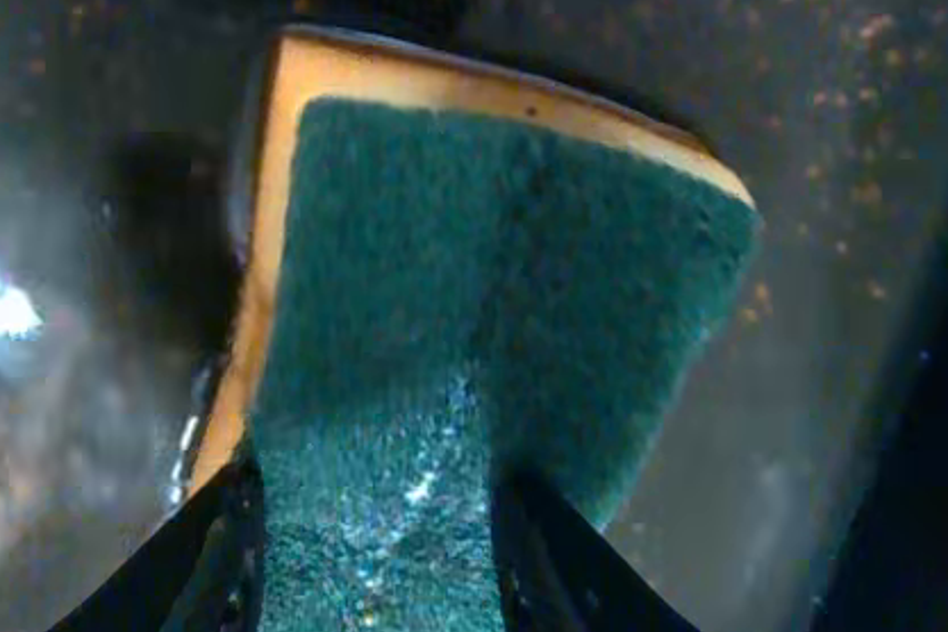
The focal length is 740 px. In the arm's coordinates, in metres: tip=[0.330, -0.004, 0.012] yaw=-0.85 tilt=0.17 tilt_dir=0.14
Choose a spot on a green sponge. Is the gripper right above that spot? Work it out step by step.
Green sponge: at (512, 260)
Where the gripper would land: (372, 503)
Offset right in the image ≈ 0.013 m
Offset up in the image ≈ 0.036 m
Image right, in the arm's axes = (cos(yaw), sin(yaw)) = (cos(-0.85), sin(-0.85)) = (0.660, -0.751)
Image up, in the arm's axes = (-sin(yaw), cos(yaw)) = (0.751, 0.660)
Move = offset right × image right + offset up × image up = 0.013 × (0.660, -0.751) + 0.036 × (0.751, 0.660) = (0.036, 0.014) m
New position = tip + move = (0.330, -0.004) + (0.036, 0.014) = (0.366, 0.010) m
Length of the move = √(0.036² + 0.014²) = 0.039 m
Lined up (within 0.02 m)? 0.039 ≥ 0.02, so no
